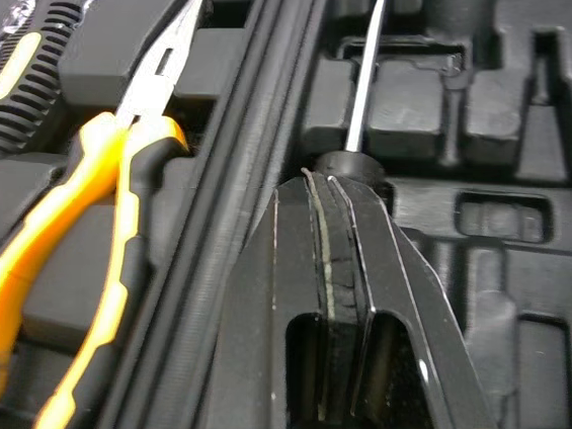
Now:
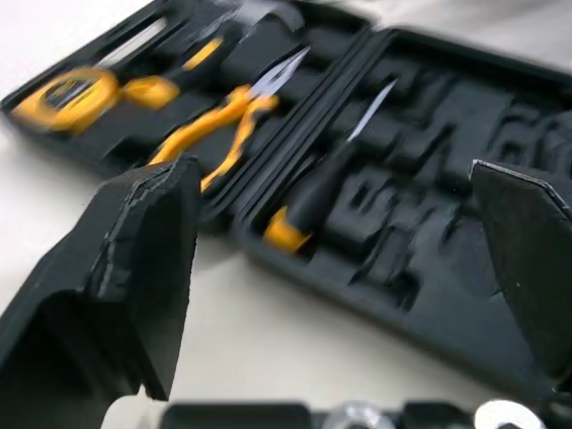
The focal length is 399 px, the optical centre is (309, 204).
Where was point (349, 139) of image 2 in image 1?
[351, 140]
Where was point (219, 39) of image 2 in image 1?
[41, 22]
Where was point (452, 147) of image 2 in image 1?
[570, 84]
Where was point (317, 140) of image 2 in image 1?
[285, 173]
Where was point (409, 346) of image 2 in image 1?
out of view
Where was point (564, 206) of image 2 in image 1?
on the gripper
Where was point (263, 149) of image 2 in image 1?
[175, 248]
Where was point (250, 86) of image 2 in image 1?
[119, 99]
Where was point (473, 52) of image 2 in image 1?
out of view
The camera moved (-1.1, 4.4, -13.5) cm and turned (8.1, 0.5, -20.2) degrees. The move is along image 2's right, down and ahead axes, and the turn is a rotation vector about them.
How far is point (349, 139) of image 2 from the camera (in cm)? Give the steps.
Match in image 1: (351, 140)
Lens distortion: small
Corrected for the turn = (351, 140) rotated by (-8.1, -0.5, 20.2) degrees = (357, 213)
Shift in y = 213 − 139 = 74 px
Pixels from centre = 213 − 204 = 9 px
Depth = (focal length × move down − pixels from centre × move ahead) ÷ shift = (399 × 4.4 − 9 × (-13.5)) ÷ 74 = (1755.6 − (-121.5)) ÷ 74 = 1877.1 ÷ 74 = 25.4 cm
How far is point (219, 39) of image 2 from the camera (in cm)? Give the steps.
Match in image 1: (41, 22)
Lens distortion: small
Corrected for the turn = (41, 22) rotated by (-8.1, -0.5, 20.2) degrees = (119, 10)
Shift in x = 119 − 219 = -100 px
Pixels from centre = 119 − 309 = -190 px
Depth = (focal length × move right − pixels from centre × move ahead) ÷ shift = (399 × (-1.1) − (-190) × (-13.5)) ÷ (-100) = (-438.9 − 2565) ÷ (-100) = -3003.9 ÷ (-100) = 30.0 cm
